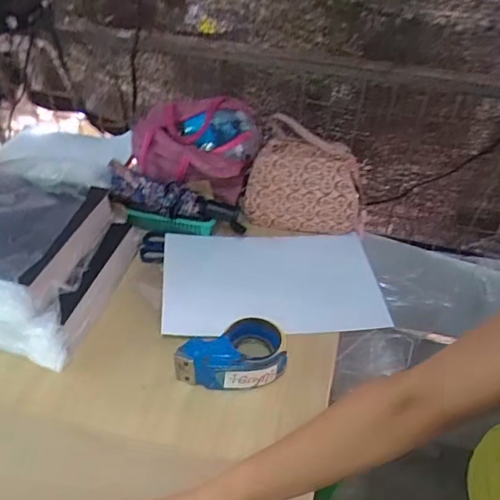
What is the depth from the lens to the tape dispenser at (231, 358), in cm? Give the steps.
Opposite edges: (175, 374), (282, 342)
Real size across the line of sight ≈ 16.5 cm
Apparent size = √((282 - 175)² + (374 - 342)²) = 112 px
Focal length ≈ 470 px
Distance = focal length · real size / apparent size = 470 · 16.5 / 112 = 69.2 cm
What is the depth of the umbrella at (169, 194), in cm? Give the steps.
Opposite edges: (110, 181), (245, 226)
Real size across the line of sight ≈ 26.7 cm
Apparent size = √((245 - 110)² + (226 - 181)²) = 142 px
Distance = focal length · real size / apparent size = 470 · 26.7 / 142 = 88.4 cm
